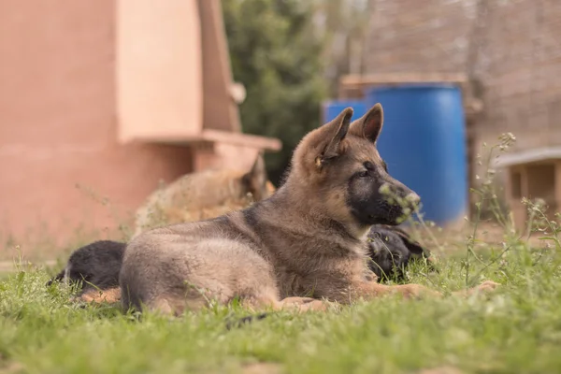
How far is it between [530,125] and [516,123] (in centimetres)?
46

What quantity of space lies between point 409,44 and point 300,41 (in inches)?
418

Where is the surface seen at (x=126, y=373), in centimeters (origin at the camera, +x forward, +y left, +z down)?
(264, 54, 65)

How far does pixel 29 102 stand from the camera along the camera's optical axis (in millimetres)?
10789

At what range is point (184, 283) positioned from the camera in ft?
13.4

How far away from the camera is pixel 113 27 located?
1062cm

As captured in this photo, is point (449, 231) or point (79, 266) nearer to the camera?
point (79, 266)

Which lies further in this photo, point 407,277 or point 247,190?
point 247,190

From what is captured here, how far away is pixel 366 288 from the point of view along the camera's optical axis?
448cm

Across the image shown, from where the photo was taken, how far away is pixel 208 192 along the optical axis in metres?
8.48

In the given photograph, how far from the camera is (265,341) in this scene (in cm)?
318

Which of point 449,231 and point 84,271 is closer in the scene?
point 84,271

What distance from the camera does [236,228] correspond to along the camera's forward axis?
15.6ft

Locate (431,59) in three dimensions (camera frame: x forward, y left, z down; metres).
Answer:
(15.06, -3.01, -2.55)

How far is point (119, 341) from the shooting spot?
3.16 m

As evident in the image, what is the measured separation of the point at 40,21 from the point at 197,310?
26.3ft

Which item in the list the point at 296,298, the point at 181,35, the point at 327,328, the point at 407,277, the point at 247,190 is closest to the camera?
the point at 327,328

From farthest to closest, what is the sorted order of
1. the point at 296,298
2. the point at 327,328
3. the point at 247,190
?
the point at 247,190, the point at 296,298, the point at 327,328

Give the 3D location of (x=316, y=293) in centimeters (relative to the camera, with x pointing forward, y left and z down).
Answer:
(462, -22, 65)

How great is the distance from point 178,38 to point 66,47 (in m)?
2.23

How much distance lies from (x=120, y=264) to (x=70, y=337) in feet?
7.06

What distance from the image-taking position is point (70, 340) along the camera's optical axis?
3109mm

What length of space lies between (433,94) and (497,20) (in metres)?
4.95
